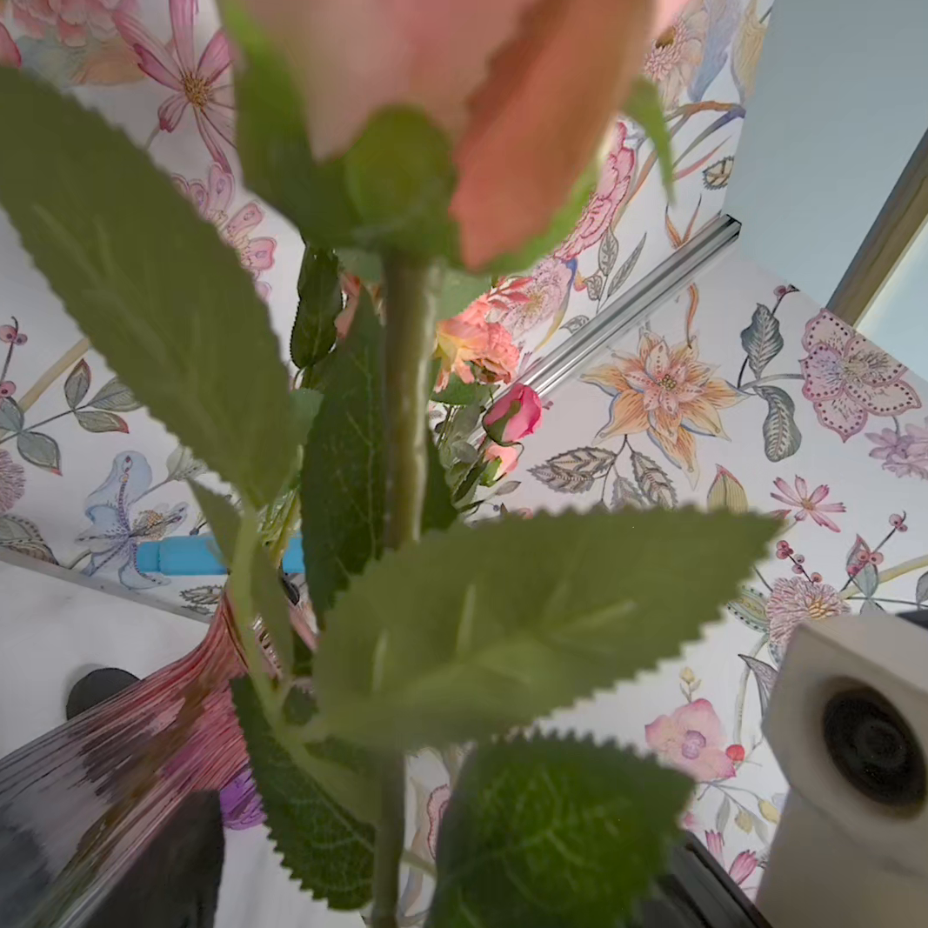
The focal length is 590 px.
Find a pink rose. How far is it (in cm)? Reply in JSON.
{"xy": [512, 420], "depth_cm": 57.1}
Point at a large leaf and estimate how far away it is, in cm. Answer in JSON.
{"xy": [559, 829], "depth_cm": 6.2}
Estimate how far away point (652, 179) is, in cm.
73.1
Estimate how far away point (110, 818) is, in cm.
29.5
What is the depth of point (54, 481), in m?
0.531
